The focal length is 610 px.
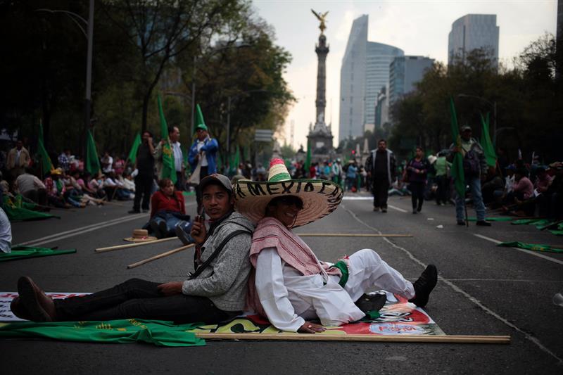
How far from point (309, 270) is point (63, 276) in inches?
136

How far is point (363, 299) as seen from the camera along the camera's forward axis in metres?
4.95

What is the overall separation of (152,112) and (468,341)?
2064 inches

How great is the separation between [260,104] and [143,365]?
51.4m

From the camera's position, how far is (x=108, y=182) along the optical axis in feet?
74.1

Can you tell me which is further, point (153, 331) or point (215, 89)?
point (215, 89)

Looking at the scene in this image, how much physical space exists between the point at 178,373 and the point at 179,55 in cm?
3144

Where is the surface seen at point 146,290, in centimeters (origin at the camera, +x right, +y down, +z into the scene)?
(-103, 79, 464)

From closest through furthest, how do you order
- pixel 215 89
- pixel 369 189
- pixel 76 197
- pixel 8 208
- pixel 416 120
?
1. pixel 8 208
2. pixel 76 197
3. pixel 369 189
4. pixel 215 89
5. pixel 416 120

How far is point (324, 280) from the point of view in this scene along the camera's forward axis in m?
4.65

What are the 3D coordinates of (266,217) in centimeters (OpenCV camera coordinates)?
(-11, 23, 461)

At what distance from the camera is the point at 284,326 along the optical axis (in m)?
4.39

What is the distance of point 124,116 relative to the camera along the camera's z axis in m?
51.1

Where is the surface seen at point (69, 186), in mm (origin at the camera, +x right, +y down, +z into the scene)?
(-6700, -22, 19203)

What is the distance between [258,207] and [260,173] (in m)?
34.6

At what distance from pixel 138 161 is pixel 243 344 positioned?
1064 cm

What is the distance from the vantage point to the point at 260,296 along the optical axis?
4387 millimetres

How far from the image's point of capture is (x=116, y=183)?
76.5 ft

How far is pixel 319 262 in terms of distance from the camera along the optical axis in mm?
4875

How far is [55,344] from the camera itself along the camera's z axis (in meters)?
4.18

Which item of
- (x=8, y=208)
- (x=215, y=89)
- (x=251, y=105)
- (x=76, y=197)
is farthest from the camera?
(x=251, y=105)

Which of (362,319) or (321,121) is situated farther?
(321,121)

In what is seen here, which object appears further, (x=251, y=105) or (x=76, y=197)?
(x=251, y=105)
